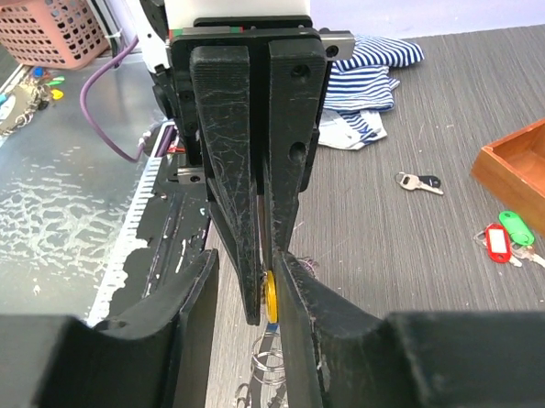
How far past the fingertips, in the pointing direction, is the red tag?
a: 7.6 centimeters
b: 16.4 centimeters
b: 16.4 centimeters
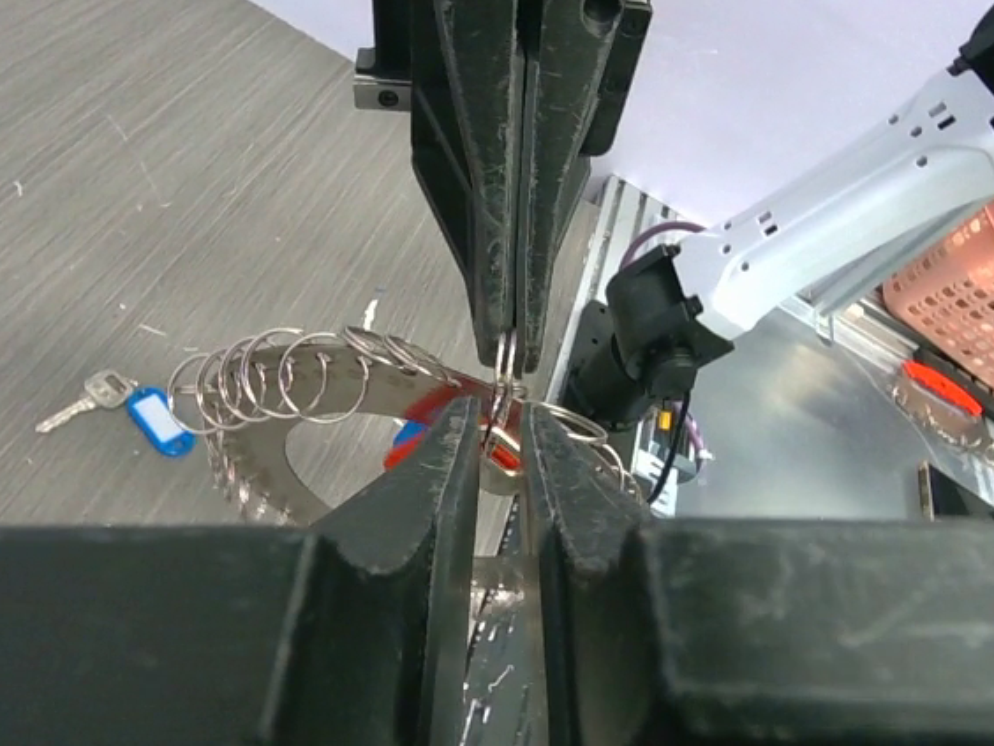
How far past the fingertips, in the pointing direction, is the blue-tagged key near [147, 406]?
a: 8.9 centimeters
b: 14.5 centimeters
b: 14.5 centimeters
